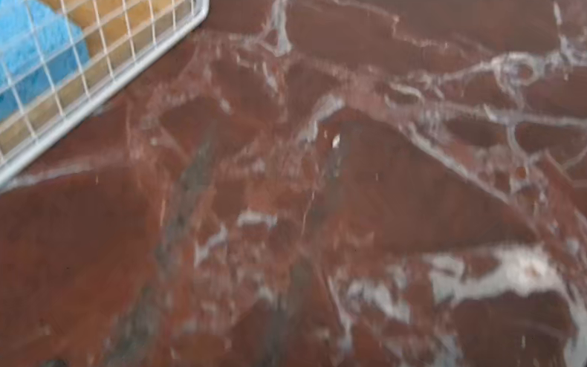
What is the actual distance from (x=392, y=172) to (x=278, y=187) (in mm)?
48

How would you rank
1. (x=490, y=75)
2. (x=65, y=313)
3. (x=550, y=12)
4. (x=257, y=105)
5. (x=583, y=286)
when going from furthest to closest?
(x=550, y=12), (x=490, y=75), (x=257, y=105), (x=583, y=286), (x=65, y=313)

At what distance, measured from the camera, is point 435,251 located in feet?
0.635

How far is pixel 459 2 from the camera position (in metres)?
0.280

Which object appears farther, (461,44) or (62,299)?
(461,44)

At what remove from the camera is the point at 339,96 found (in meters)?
0.230

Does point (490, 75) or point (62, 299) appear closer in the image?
point (62, 299)

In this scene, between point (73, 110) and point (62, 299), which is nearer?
point (62, 299)

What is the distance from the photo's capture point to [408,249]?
0.633ft

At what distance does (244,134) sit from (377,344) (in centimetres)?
9.3

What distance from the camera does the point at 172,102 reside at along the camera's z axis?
219 mm

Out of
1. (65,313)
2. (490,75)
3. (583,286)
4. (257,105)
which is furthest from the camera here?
(490,75)

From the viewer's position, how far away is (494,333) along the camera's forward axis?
17.9 centimetres

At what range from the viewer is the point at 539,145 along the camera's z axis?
0.742ft

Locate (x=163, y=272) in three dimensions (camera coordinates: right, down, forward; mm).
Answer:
(-44, 26, 180)

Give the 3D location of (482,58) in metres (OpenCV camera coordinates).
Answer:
(0.100, -0.062, 0.255)

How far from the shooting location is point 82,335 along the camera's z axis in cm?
16.7

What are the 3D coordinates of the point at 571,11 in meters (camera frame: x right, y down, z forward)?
(0.170, -0.098, 0.287)

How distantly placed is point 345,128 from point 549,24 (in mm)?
152

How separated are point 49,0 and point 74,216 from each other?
0.343ft

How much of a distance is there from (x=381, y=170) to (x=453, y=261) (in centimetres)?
4.4

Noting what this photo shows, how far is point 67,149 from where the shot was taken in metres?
0.202

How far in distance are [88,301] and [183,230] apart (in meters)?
0.036
